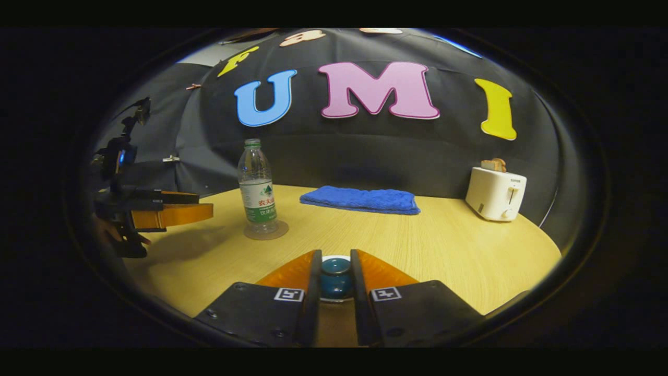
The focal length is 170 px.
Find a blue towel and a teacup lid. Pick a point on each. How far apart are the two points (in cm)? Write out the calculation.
Blue towel: at (360, 200), depth ≈ 49.4 cm
Teacup lid: at (335, 279), depth ≈ 10.8 cm
Difference in the image plane ≈ 9.0 cm
Depth difference = 49.4 - 10.8 = 38.6 cm
Straight-line distance = √(difference in the image plane² + depth difference²) = √(9.0² + 38.6²) = 39.6 cm
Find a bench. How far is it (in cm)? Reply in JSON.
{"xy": [443, 245], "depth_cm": 25.3}
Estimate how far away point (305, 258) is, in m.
0.126
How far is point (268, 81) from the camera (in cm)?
55.0
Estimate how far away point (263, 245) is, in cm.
27.4
